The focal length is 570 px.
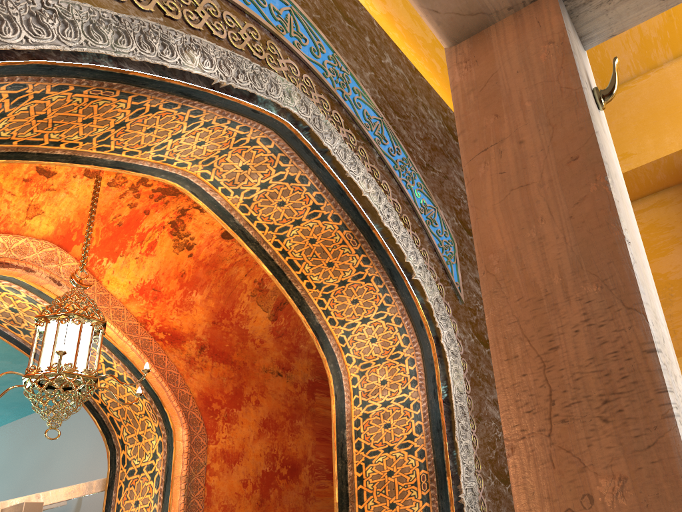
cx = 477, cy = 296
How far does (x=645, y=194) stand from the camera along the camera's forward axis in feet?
24.2

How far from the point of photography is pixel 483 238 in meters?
1.00

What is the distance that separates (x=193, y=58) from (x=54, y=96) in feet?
2.25

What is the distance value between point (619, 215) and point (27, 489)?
33.0 feet

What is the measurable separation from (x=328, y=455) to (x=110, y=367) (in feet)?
10.1

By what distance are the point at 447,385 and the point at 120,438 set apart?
4.10m

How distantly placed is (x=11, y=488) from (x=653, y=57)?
34.6 ft

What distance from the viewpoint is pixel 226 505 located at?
626 centimetres

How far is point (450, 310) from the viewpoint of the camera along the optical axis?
5.30 metres

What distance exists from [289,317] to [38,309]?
2796 mm

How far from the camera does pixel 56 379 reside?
4.09m

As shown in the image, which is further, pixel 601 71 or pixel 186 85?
pixel 601 71

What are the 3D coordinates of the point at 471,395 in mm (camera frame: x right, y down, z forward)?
(-44, 899, 5156)

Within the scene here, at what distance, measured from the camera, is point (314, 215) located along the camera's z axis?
451 centimetres

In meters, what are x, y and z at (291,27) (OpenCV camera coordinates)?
(-1.44, -2.02, 4.27)

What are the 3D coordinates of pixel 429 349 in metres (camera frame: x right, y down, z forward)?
(-0.40, 0.45, 4.83)

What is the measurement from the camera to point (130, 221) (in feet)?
18.7

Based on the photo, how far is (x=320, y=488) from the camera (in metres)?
7.61

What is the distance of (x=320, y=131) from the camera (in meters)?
4.05

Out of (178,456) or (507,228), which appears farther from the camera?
(178,456)

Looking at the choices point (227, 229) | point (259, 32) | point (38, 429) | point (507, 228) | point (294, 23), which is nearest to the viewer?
point (507, 228)

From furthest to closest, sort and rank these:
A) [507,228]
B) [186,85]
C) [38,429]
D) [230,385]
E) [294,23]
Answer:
[38,429], [230,385], [294,23], [186,85], [507,228]

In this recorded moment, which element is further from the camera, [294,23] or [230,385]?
[230,385]
